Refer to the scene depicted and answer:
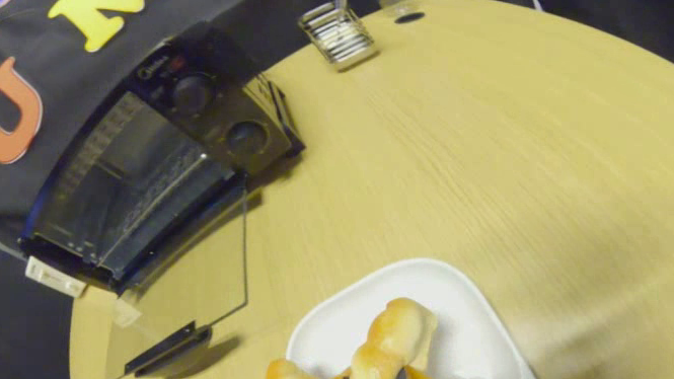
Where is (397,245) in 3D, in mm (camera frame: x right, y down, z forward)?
(40, 42, 210)

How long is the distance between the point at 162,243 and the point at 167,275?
0.147ft

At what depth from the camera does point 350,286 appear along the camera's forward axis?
0.204m

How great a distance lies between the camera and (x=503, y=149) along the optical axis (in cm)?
21.5

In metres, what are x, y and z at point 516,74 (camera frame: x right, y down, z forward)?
(0.164, -0.135, 0.260)

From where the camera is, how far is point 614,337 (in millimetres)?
101

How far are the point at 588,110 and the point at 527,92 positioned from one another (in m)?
0.058

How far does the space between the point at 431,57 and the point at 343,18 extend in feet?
0.487

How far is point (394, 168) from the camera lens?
10.15 inches

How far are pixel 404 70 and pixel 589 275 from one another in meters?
0.310

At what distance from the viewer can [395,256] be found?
0.674 ft

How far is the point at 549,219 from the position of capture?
16.5cm

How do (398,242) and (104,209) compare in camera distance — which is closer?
(398,242)

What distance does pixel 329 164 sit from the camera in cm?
30.4

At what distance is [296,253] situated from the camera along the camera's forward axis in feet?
0.834

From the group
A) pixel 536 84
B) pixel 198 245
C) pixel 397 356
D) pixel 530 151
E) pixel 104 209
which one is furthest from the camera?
pixel 104 209

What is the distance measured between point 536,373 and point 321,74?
0.471 m

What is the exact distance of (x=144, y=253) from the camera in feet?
1.148

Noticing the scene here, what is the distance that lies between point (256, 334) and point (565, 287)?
219 millimetres

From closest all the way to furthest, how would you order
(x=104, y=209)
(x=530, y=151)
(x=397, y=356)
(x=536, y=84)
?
(x=397, y=356), (x=530, y=151), (x=536, y=84), (x=104, y=209)

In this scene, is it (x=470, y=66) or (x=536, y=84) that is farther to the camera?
(x=470, y=66)

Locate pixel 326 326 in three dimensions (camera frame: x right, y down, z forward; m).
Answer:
(-0.008, 0.100, 0.193)

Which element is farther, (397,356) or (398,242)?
(398,242)
